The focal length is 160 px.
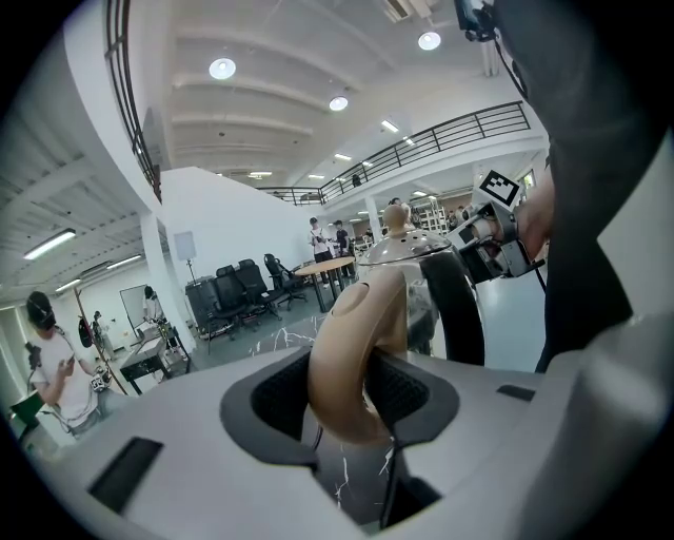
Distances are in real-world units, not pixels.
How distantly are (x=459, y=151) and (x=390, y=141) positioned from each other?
461.5cm

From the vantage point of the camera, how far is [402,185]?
4.344m

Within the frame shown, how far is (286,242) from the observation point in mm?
4202

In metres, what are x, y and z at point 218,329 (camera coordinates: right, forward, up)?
(-2.070, 2.302, -1.068)

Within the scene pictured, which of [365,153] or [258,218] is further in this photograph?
[365,153]

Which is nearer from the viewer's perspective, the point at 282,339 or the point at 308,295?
the point at 282,339

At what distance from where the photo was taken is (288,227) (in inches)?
168.27

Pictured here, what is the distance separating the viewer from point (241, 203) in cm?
340.3

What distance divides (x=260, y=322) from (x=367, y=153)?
8413mm

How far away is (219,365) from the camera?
4.936 feet

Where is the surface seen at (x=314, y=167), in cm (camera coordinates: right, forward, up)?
(-107.3, 678.9, 484.9)

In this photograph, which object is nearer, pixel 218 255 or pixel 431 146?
pixel 218 255

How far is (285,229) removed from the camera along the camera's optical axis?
4222mm

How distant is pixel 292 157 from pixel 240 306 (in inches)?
306.84

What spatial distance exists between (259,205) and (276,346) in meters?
4.076

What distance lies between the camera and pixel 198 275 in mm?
2683

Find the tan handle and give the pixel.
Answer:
(352,354)

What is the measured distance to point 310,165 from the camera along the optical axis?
6.774 m
